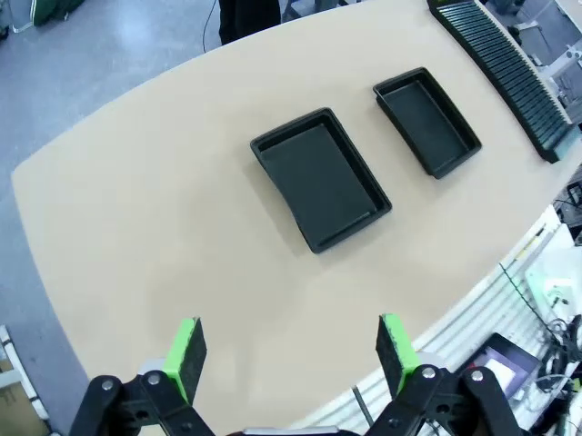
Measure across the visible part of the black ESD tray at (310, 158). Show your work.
Physical span ~ 18.7 cm
Edge pixels: (289, 123), (354, 232)
Apparent span = sqrt((354 - 289)**2 + (232 - 123)**2) = 127 px
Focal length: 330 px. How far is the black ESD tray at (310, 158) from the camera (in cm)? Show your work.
Distance from the camera = focal length * physical span / apparent span = 330 * 18.7 / 127 = 48.6 cm
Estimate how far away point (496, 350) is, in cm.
58.2
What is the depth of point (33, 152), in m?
1.258
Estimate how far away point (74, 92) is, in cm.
134.9
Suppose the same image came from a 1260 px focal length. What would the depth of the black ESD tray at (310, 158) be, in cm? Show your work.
Distance from the camera = focal length * physical span / apparent span = 1260 * 18.7 / 127 = 185.5 cm
